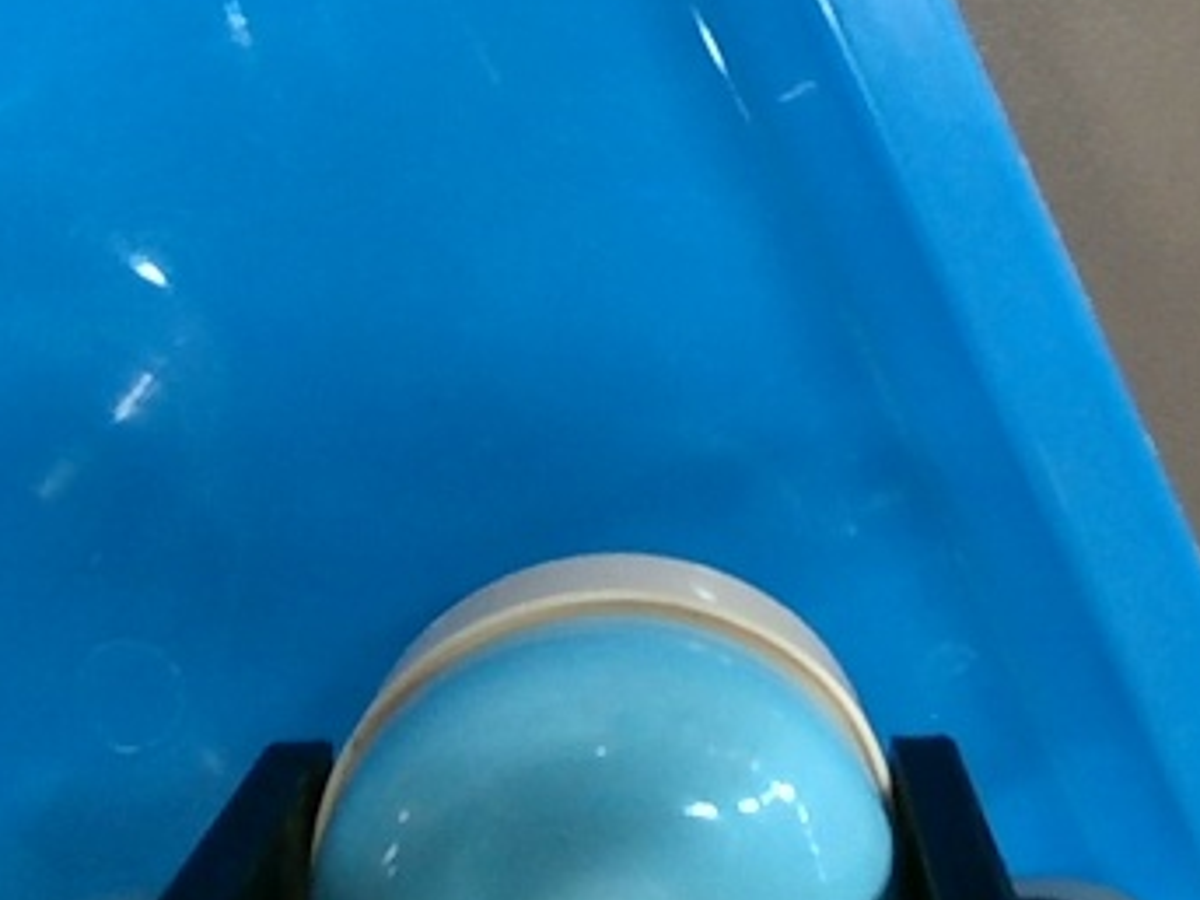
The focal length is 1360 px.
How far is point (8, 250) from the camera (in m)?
0.184
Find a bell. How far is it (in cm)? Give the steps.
Pixel: (606, 835)
Edges: (313, 843), (893, 843)
Size in the image = 893 - 313 = 580 px
True size ~ 5.4 cm
Distance from the camera = focal length * true size / size in the image = 1360 * 5.4 / 580 = 12.7 cm
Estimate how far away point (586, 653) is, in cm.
12.6
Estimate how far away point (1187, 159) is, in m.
0.184
